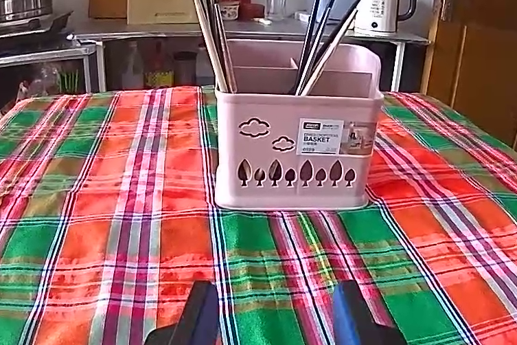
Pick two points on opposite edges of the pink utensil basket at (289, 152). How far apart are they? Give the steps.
True size ≈ 13.8 cm
Opposite edges: (218, 124), (376, 126)
Size in pixels = √((376 − 218)² + (126 − 124)²) = 158 px
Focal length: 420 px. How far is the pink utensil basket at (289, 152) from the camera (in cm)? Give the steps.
Distance = focal length × true size ÷ size in pixels = 420 × 13.8 ÷ 158 = 36.7 cm
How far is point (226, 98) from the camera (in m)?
0.340
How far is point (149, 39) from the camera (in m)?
1.453
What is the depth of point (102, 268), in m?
0.293
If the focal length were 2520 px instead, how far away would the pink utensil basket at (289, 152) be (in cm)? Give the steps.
Distance = focal length × true size ÷ size in pixels = 2520 × 13.8 ÷ 158 = 220.1 cm
